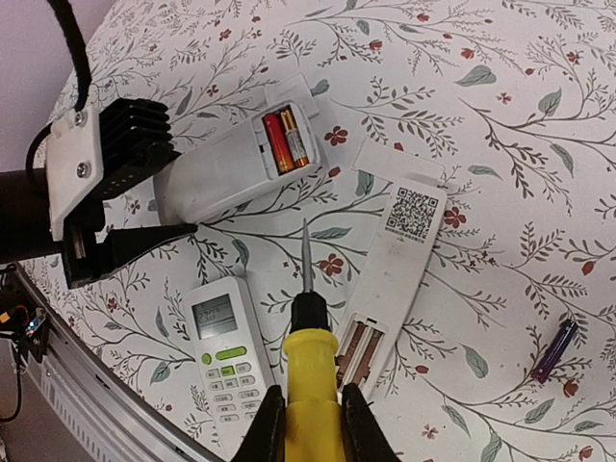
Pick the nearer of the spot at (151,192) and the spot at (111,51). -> The spot at (151,192)
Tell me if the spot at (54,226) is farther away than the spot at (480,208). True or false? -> False
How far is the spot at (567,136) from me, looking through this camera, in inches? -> Around 7.1 inches
